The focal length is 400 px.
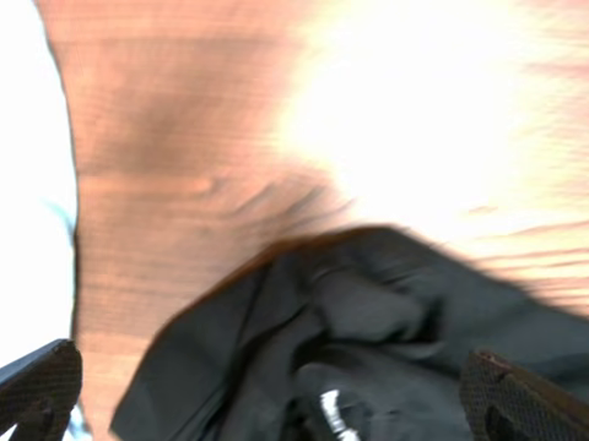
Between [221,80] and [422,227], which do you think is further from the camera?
[422,227]

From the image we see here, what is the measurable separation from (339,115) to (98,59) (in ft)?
0.50

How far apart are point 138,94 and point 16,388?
0.698 ft

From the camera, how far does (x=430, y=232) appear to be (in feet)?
0.88

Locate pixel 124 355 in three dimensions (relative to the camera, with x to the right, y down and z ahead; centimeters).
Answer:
(-12.5, 10.0, 28.5)

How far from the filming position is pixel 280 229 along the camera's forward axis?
0.872 feet

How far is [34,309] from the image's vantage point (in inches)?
9.95

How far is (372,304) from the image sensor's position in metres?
0.25

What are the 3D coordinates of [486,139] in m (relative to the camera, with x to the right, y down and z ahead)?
(0.120, -0.051, 0.255)

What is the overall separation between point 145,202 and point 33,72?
10.3 centimetres

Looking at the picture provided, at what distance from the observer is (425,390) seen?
249 mm

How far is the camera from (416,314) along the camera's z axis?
252 mm

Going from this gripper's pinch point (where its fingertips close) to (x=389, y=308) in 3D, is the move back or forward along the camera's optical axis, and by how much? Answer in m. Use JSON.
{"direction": "forward", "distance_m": 0.152}

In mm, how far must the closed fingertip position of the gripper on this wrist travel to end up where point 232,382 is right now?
197

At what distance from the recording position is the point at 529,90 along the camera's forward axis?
249 millimetres

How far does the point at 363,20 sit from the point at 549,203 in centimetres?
16.6

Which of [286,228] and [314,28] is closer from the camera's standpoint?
[314,28]

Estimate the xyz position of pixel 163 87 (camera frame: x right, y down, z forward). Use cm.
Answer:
(-8.2, -8.3, 24.5)

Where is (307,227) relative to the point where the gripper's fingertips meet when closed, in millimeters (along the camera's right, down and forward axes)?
(14, -29, 171)

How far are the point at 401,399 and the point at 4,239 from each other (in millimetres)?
271

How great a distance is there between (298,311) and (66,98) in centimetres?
20.2

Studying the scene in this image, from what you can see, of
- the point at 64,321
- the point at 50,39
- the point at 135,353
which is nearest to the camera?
the point at 50,39

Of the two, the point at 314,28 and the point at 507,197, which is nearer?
the point at 314,28

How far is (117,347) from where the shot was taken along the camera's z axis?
284mm

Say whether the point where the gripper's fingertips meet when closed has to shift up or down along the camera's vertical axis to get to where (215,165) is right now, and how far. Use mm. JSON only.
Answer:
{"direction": "up", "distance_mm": 69}

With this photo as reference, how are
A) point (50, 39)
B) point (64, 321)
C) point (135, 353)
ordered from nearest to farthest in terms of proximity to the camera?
1. point (50, 39)
2. point (64, 321)
3. point (135, 353)

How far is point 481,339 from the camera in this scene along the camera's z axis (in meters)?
0.27
